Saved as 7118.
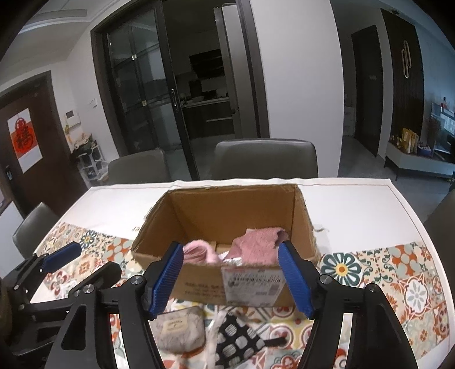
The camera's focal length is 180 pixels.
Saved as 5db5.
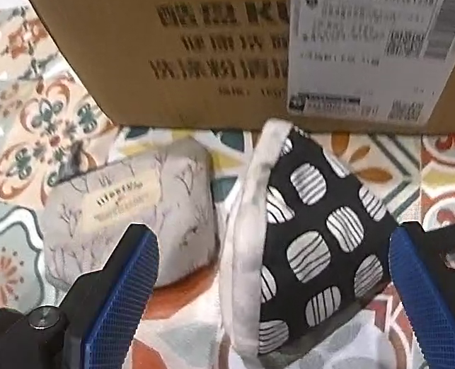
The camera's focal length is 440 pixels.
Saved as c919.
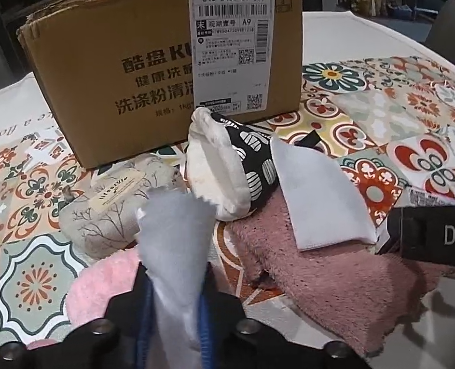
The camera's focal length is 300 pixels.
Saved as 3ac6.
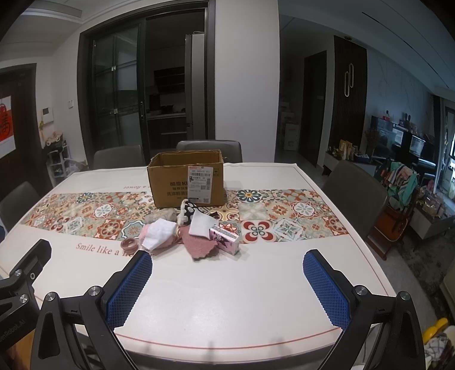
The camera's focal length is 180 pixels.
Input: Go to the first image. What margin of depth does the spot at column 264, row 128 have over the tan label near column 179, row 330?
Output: 1085 mm.
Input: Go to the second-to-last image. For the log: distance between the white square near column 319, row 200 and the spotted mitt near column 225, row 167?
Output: 64 mm.
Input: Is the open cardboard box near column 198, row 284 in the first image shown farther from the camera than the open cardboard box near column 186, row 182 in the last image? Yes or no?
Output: No.
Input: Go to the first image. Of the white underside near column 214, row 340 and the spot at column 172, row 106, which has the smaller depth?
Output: The white underside near column 214, row 340.
